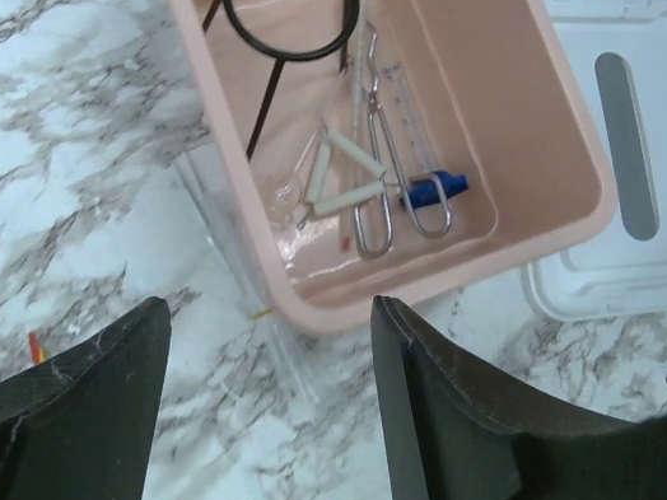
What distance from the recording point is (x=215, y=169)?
0.42 metres

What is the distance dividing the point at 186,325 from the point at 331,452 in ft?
0.47

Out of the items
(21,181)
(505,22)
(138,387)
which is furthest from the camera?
(21,181)

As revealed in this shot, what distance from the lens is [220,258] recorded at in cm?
41.2

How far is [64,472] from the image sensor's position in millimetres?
76

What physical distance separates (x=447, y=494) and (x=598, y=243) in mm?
442

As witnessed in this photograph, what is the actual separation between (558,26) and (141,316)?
50.2cm

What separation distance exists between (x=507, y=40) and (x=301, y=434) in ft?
1.01

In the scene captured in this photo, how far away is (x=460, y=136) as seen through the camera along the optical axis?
0.43 m

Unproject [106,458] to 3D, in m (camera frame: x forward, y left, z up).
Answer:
(0.093, 0.039, -0.036)

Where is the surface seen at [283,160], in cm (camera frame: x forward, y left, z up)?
(43.0, 4.0, 7.0)

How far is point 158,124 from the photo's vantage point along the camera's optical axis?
0.41 meters

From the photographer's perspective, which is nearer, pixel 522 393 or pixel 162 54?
pixel 522 393

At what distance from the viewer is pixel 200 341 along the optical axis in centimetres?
40.1

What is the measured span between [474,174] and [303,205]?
0.441ft

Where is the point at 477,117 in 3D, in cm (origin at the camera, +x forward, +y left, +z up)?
(41.3, -10.6, 9.8)

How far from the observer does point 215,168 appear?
0.42 meters

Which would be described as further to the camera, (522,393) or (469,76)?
(469,76)

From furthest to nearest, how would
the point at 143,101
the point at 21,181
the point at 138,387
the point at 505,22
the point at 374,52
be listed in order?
the point at 374,52
the point at 143,101
the point at 21,181
the point at 505,22
the point at 138,387

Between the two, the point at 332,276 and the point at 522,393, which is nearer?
the point at 522,393

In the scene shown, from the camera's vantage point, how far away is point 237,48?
1.426 feet

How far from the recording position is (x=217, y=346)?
403 mm

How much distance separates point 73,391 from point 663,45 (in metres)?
0.60
